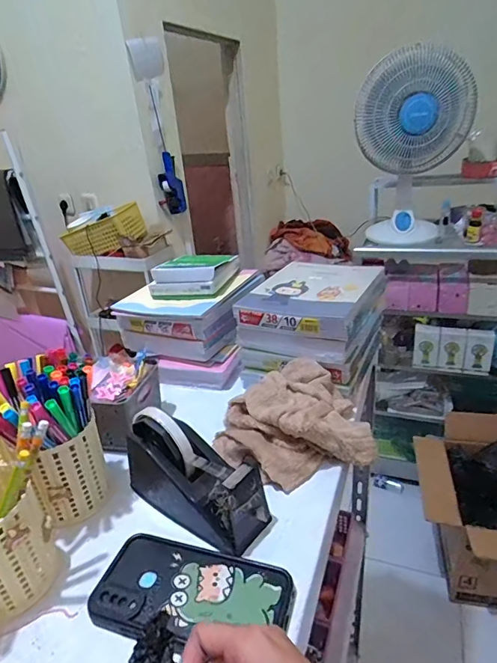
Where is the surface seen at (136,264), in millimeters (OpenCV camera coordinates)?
(-387, -231, 1503)

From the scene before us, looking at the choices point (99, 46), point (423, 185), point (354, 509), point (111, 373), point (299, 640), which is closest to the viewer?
point (299, 640)

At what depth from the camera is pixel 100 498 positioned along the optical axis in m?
0.47

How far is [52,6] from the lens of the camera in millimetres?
1406

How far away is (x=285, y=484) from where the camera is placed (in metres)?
0.47

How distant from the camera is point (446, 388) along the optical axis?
1.71 m

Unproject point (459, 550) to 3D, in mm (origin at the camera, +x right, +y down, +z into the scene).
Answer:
(629, 654, 1299)

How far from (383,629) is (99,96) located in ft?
6.70

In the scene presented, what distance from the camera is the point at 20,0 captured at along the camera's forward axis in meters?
1.43

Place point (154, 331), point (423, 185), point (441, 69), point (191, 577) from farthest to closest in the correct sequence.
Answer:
point (423, 185) → point (441, 69) → point (154, 331) → point (191, 577)

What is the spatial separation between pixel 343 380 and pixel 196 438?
21.9 centimetres

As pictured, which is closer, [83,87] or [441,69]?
[441,69]

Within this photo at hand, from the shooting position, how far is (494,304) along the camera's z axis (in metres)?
1.38

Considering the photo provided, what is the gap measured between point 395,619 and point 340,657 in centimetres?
80.5

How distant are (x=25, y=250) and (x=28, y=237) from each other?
59 mm

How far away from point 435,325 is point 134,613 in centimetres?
140.7

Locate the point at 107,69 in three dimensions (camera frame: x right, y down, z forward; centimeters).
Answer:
(-46.5, -86.2, 143.3)

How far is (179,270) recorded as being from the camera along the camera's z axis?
0.66m

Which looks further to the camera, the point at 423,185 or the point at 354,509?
the point at 423,185

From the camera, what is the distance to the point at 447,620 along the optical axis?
1.39 meters

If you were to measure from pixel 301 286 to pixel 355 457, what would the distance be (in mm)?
260

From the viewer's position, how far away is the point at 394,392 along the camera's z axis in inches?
65.95

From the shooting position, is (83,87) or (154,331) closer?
(154,331)
